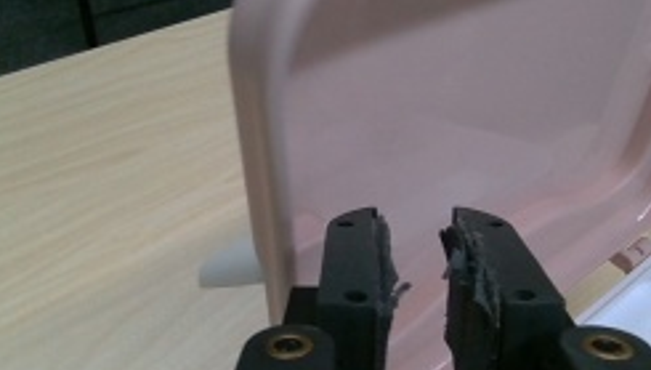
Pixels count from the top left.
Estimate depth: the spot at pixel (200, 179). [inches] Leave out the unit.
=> 16.1
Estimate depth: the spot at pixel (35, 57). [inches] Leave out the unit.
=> 53.1
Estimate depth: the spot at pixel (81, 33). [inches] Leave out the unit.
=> 56.0
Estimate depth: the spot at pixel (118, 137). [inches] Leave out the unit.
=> 16.6
